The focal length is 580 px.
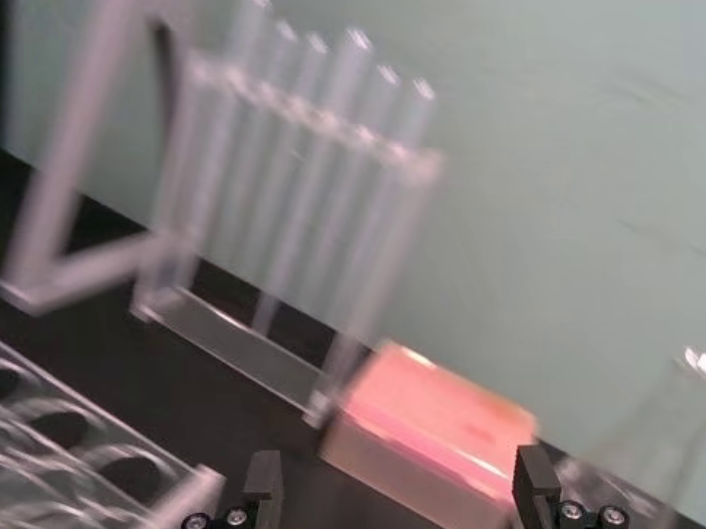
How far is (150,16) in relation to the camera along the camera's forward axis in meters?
0.36

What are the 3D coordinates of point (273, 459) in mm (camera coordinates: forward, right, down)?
(155, -22, 53)

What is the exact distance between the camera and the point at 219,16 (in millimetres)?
774

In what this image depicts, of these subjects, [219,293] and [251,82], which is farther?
[219,293]

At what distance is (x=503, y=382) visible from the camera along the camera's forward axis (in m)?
0.81

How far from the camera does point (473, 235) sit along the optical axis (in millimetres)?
750

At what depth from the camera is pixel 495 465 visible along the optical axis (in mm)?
327

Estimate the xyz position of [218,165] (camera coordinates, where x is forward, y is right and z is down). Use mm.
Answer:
(384, -89, -66)

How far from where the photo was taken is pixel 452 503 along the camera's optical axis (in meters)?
0.34

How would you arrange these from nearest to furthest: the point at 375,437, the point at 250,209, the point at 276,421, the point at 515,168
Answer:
1. the point at 375,437
2. the point at 276,421
3. the point at 515,168
4. the point at 250,209

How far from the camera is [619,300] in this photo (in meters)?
0.71

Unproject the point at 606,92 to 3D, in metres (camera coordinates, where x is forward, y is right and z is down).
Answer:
(0.641, 0.281, -0.191)

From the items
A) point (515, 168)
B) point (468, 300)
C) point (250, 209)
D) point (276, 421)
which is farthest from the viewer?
point (250, 209)

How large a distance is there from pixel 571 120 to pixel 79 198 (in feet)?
1.75

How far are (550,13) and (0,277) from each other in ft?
1.96

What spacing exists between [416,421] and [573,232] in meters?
0.45

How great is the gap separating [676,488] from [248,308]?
0.33m

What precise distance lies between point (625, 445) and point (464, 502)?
99 millimetres

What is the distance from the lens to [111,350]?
384mm

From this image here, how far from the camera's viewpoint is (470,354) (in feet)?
2.67

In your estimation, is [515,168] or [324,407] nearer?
[324,407]

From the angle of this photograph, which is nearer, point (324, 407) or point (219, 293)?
point (324, 407)

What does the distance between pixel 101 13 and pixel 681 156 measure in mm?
590
